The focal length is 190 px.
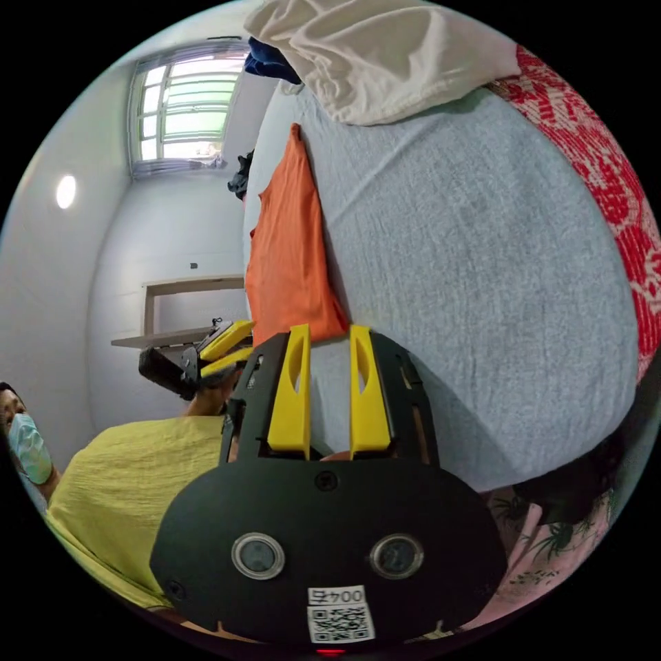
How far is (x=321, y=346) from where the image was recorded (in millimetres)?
333

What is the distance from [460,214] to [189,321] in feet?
12.616

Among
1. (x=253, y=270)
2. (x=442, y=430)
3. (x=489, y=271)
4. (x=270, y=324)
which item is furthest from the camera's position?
(x=253, y=270)

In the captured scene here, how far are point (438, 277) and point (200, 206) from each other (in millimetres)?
4724

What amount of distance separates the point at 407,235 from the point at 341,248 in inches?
4.38

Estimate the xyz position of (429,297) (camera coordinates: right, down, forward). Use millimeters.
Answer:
(84, -31, 150)

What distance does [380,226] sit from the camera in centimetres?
18.4

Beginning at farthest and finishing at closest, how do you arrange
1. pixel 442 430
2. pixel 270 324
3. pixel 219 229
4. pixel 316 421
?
pixel 219 229 > pixel 270 324 > pixel 316 421 > pixel 442 430

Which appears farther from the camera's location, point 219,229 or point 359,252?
point 219,229

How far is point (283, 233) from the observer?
425mm

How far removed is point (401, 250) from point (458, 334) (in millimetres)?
95

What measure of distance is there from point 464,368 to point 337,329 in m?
0.166

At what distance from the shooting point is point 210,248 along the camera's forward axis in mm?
3004

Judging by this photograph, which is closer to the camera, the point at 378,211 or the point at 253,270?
the point at 378,211

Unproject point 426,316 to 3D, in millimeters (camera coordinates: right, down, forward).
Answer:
(83, -16, 156)

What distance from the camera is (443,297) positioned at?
0.455ft

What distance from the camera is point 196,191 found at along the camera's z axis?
2.811 meters

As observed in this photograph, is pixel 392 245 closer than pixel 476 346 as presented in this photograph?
No

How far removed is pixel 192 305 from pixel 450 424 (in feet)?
12.883

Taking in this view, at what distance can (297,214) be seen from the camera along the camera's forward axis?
310 mm

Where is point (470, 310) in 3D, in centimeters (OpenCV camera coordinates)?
(10.3, -1.8, 12.0)

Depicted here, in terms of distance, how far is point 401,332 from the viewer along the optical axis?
183mm

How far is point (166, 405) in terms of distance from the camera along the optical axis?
210.7cm
